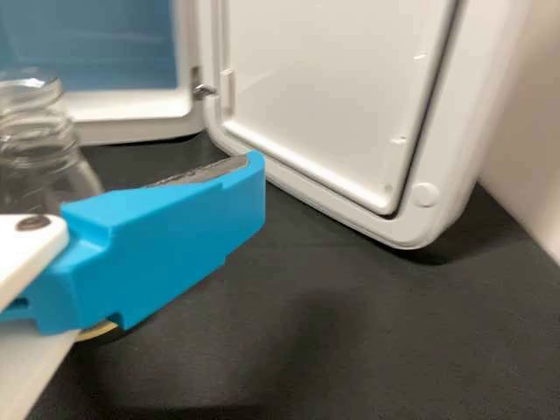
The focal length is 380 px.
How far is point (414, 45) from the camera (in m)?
0.22
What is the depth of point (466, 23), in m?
0.19
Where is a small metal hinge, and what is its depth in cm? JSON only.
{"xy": [201, 91], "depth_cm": 38.9}
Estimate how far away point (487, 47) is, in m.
0.19
